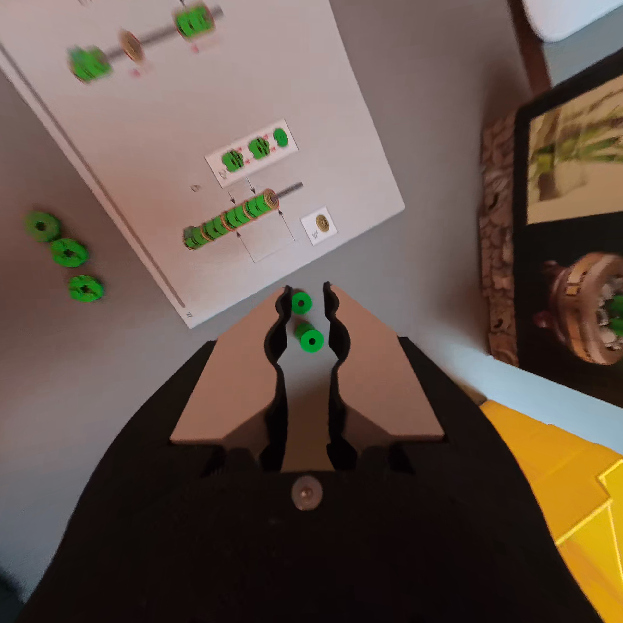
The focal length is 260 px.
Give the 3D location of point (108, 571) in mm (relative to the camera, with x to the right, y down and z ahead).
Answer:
(-32, 41, 41)

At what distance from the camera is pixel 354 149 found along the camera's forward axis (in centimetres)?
17.8

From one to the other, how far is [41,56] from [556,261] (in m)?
0.310

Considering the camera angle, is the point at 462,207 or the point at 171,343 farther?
the point at 462,207

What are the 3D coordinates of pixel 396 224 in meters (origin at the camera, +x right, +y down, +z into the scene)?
(0.064, -0.065, 0.195)

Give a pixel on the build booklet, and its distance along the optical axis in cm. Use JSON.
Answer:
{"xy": [189, 141], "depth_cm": 15.4}

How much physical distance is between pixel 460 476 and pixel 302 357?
146 millimetres

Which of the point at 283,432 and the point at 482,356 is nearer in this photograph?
the point at 283,432

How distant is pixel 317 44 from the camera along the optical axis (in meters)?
0.160

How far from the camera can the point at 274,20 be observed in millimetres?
152

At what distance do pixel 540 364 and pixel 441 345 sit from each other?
6.7 centimetres

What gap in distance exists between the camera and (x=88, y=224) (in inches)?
5.93

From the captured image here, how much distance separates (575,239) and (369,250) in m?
0.121

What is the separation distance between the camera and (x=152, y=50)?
141 millimetres

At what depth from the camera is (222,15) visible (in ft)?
0.476

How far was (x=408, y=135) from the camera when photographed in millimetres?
185

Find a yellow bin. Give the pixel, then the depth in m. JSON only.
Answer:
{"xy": [556, 489], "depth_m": 0.159}

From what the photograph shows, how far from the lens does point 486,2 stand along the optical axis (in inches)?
7.09

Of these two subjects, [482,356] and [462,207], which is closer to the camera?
[462,207]

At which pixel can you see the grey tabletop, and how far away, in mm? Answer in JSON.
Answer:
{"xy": [421, 270], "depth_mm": 207}
